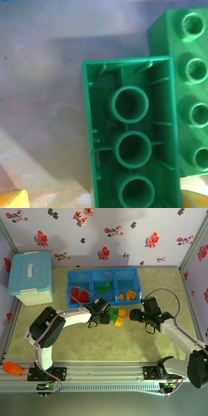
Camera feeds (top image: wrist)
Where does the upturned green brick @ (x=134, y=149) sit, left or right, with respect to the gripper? Right.
